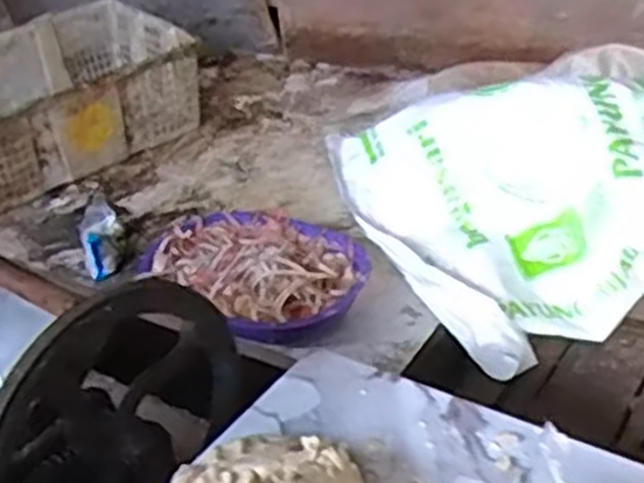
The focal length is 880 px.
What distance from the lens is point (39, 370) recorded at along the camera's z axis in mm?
598

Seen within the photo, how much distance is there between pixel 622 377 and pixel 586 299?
0.858ft

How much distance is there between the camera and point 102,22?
172.5 centimetres

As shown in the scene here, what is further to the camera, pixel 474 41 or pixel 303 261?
pixel 474 41

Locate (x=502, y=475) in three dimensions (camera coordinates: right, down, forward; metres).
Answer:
(0.128, 0.166, 0.615)

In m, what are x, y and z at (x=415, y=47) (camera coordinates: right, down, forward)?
(0.179, -0.369, 1.696)

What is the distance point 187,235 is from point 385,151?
0.286 metres

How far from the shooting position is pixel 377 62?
71.36 inches

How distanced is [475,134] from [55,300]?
62.6 cm

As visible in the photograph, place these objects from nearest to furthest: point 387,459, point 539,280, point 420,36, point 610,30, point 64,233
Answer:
point 387,459, point 539,280, point 64,233, point 610,30, point 420,36

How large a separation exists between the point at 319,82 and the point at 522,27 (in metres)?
0.395

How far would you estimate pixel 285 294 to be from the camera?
1.055 meters

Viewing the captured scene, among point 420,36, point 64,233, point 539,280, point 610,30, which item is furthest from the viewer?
point 420,36

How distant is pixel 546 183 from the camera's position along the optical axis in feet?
3.547

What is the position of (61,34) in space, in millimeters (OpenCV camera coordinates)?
(-495, -392, 1697)

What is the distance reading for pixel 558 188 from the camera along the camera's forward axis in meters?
1.068

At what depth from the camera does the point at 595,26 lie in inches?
60.46

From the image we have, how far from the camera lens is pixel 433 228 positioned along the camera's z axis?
43.97 inches

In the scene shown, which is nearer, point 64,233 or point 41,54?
point 64,233

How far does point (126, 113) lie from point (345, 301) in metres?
0.640

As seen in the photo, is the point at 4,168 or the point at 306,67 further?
the point at 306,67

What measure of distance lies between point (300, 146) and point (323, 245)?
1.363 feet

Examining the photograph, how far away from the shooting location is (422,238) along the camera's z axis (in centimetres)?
110.8
